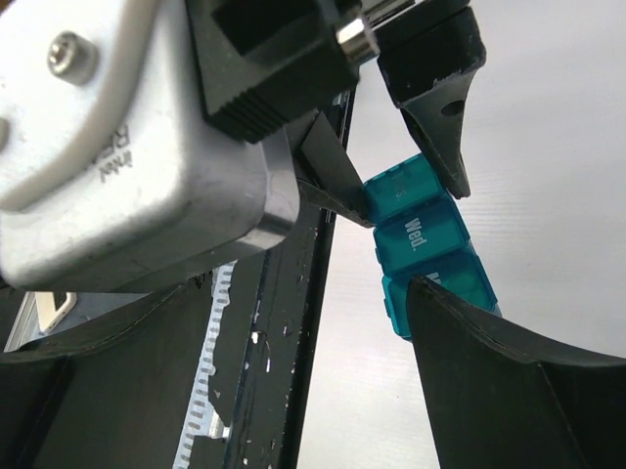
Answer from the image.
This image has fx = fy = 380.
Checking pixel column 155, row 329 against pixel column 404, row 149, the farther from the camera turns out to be pixel column 404, row 149.
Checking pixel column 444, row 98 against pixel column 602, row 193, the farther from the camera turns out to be pixel column 602, row 193.
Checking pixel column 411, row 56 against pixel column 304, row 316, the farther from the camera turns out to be pixel column 304, row 316.
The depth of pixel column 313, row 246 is 397 millimetres.
